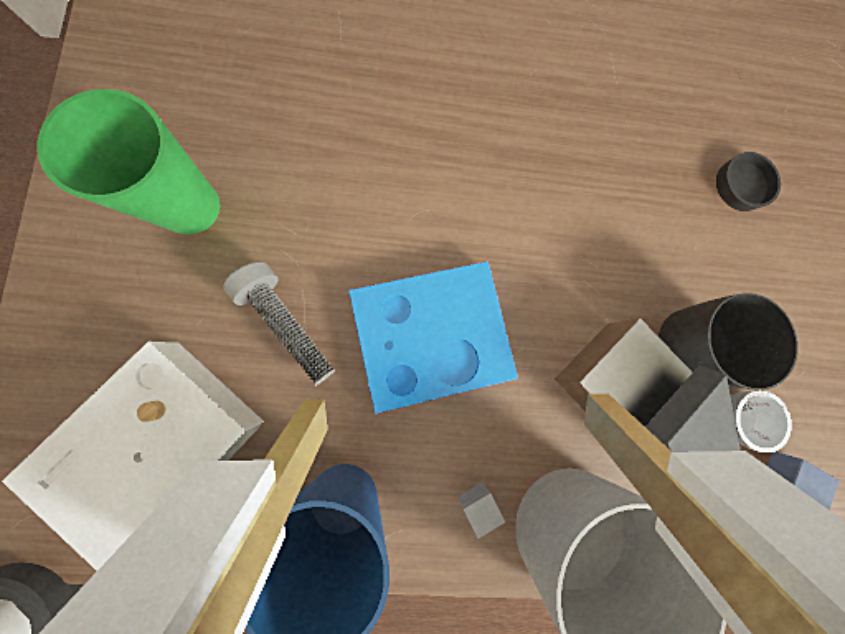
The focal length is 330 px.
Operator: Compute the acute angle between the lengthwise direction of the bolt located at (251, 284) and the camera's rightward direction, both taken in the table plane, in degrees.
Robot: 51
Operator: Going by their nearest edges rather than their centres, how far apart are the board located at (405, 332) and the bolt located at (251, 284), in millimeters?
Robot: 24
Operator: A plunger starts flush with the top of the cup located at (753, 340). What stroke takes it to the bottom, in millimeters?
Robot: 51
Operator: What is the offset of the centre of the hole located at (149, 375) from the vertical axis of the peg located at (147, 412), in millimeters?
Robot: 25
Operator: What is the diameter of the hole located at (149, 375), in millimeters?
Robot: 19
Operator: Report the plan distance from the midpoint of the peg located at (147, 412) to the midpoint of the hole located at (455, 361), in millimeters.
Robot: 223
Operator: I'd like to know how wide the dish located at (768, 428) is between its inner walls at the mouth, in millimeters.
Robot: 45
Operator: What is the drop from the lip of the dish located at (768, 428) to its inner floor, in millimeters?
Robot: 21
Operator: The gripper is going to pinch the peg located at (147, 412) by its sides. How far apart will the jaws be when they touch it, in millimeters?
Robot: 14
